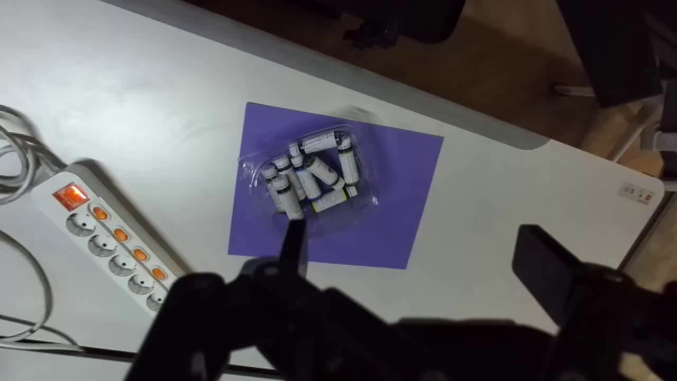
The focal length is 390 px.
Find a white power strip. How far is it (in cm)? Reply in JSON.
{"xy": [76, 201], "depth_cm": 54.4}
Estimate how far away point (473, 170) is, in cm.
68.4
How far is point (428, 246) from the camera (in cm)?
72.6
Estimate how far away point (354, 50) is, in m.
1.403
